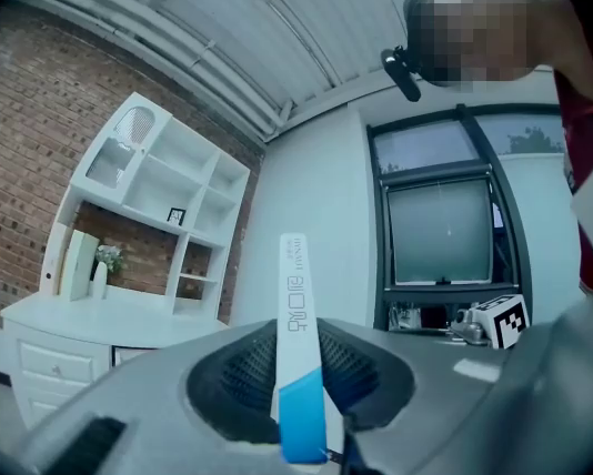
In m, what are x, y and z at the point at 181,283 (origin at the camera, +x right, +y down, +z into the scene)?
(-0.850, 0.341, 1.063)

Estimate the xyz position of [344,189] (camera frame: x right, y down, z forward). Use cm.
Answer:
(33.3, -33.3, 111.6)

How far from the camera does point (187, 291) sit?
1.088 m

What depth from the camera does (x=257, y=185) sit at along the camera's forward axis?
5.702 ft

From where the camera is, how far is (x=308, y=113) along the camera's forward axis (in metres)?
1.498

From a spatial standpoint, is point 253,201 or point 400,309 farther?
point 253,201

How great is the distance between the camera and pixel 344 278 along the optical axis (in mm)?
922

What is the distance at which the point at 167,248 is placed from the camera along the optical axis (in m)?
1.006

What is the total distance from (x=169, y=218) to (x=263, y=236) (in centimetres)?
75.1

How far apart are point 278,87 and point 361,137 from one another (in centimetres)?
107.1

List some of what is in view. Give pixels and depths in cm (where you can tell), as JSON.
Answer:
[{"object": "brick wall", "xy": [7, 147]}, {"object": "dark window", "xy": [446, 229]}, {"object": "box", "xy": [294, 292], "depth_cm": 10.3}]

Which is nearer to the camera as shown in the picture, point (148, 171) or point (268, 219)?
point (148, 171)

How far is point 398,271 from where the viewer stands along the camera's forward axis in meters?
1.116

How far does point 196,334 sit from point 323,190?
119.5cm

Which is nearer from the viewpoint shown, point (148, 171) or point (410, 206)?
point (148, 171)

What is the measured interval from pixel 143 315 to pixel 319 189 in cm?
137.9

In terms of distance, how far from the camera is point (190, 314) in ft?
2.923

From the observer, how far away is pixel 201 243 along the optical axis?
1116mm
